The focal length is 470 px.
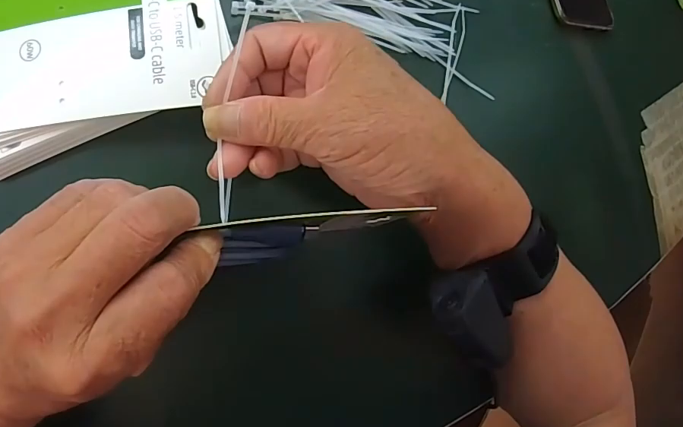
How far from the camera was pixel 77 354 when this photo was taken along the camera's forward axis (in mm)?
128

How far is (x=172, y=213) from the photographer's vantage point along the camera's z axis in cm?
15.5

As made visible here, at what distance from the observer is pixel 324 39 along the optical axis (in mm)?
217

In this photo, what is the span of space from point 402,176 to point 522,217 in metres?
0.07

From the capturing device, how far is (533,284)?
24.1 centimetres

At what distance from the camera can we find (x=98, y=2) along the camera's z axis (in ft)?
0.77

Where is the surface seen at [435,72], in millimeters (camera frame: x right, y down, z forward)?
(71, -97, 316)

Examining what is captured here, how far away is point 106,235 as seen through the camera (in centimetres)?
13.8

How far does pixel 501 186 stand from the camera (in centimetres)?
22.2

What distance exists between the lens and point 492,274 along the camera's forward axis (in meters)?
0.24

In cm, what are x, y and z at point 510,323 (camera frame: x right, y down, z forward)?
(9.8, 5.9, 24.6)

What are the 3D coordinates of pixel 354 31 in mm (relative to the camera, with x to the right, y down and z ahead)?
(10, -88, 219)

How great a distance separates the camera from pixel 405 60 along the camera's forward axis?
30.9 centimetres
